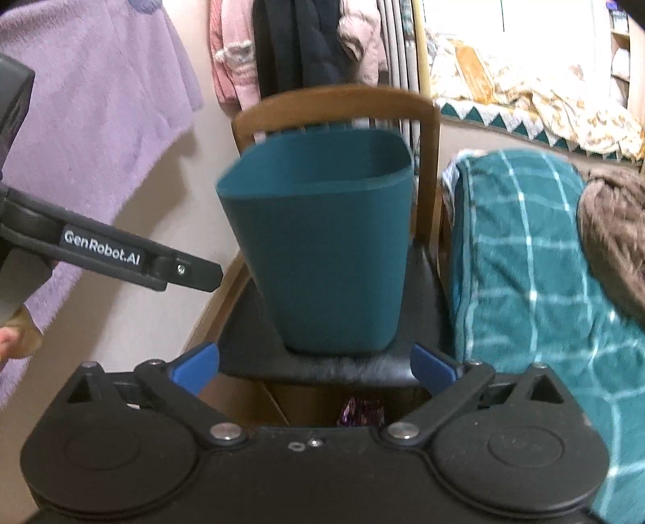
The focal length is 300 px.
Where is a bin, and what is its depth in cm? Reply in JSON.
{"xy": [319, 206], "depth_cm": 27.2}
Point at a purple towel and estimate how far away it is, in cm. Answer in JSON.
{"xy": [117, 91], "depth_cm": 47.1}
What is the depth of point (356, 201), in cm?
26.4
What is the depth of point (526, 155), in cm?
53.0
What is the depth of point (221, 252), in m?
1.211
